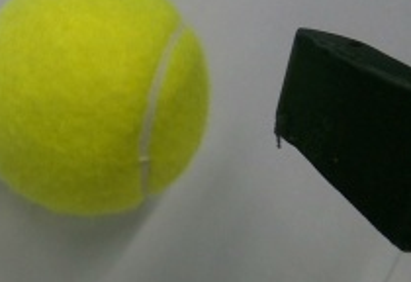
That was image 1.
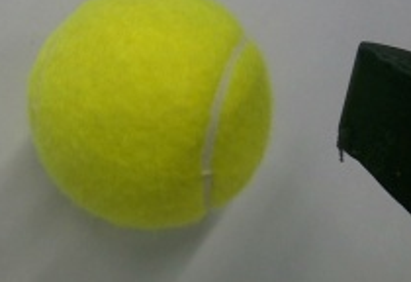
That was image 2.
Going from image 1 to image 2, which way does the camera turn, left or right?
left
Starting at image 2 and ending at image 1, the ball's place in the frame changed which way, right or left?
left
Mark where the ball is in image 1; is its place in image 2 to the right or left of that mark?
right
